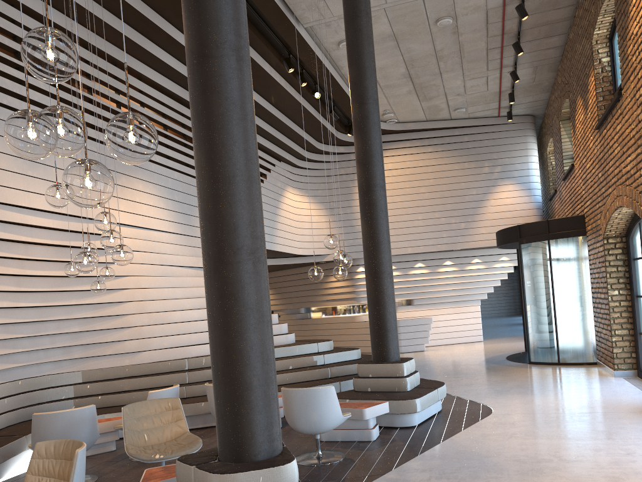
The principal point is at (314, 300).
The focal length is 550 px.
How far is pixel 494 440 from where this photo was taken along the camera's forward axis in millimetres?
5686

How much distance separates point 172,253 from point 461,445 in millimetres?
5457

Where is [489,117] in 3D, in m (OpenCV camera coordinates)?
(4.68, -4.92, 14.80)

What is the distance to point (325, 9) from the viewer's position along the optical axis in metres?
8.43

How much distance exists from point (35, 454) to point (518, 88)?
1272 cm

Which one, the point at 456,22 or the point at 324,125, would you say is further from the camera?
the point at 324,125

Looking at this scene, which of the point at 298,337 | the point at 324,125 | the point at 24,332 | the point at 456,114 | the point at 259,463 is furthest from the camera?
the point at 298,337

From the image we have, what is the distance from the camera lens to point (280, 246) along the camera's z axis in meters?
13.4

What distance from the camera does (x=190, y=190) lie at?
9532mm

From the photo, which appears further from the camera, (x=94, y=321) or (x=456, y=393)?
(x=456, y=393)

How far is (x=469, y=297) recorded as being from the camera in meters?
16.5

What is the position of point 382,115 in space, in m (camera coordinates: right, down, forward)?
(1.71, -4.67, 13.98)

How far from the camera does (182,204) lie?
9.26 metres

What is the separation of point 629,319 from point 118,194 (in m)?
7.91

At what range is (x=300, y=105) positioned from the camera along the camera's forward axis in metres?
11.7

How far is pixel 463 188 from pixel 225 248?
1306 centimetres

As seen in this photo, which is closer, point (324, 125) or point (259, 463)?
point (259, 463)

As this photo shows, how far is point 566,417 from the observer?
21.0 ft

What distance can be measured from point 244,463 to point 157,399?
8.52 feet

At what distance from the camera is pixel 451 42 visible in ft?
33.4

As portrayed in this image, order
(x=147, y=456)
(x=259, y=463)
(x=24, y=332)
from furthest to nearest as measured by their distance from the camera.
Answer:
(x=24, y=332), (x=147, y=456), (x=259, y=463)

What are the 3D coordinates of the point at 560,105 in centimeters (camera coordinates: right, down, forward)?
(535, -424, 1203)

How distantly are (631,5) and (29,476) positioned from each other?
753cm
